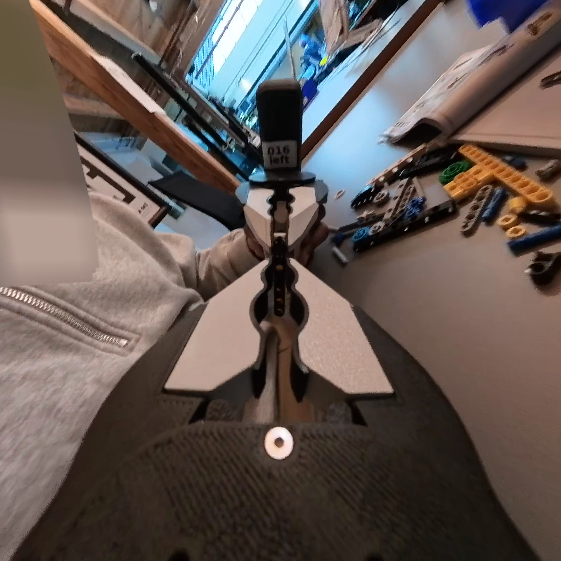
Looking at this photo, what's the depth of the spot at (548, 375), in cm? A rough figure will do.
approximately 9 centimeters
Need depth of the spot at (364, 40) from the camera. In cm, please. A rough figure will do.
approximately 107 centimeters
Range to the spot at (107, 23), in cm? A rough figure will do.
approximately 299 centimeters
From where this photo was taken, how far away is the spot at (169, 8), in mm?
approximately 4061 millimeters
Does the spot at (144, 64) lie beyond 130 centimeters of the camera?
no
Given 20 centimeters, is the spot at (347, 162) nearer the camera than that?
no
